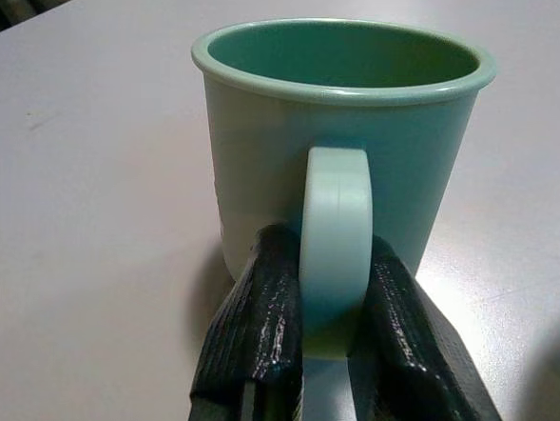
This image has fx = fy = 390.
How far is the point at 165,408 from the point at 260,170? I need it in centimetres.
Roughly 8.1 cm

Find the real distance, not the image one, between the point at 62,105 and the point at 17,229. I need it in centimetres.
Roughly 11.5 cm

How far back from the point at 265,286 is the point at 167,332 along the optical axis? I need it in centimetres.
Roughly 7.0 cm

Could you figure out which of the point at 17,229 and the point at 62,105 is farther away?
The point at 62,105

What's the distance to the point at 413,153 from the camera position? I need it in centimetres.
Roughly 9.0 cm

